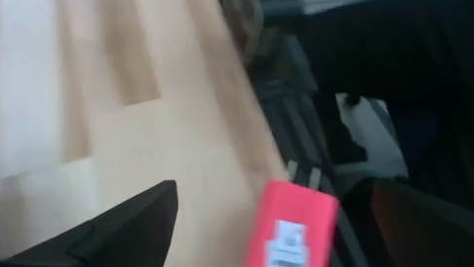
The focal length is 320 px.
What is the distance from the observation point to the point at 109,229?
69mm

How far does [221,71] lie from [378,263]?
149 mm

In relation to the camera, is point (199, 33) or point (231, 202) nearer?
point (231, 202)

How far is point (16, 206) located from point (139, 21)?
0.457 feet

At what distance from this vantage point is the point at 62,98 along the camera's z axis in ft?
0.64

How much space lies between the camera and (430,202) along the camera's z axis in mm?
81

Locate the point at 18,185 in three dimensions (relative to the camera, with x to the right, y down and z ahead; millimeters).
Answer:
(-115, 28, 171)

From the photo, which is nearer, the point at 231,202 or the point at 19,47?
the point at 231,202

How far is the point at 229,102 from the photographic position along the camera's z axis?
0.673 feet

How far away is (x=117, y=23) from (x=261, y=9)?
11.4 cm

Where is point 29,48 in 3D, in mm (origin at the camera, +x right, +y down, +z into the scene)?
(-133, -55, 210)

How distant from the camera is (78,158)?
18.1 centimetres

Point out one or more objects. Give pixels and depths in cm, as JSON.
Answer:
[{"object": "white label", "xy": [290, 233], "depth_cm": 14.1}]

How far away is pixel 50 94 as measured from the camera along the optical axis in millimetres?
197

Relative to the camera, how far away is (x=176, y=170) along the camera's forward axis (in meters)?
0.18

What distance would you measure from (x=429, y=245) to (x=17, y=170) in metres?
0.19

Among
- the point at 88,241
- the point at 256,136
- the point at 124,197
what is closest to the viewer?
the point at 88,241

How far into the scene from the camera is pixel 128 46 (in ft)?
0.72
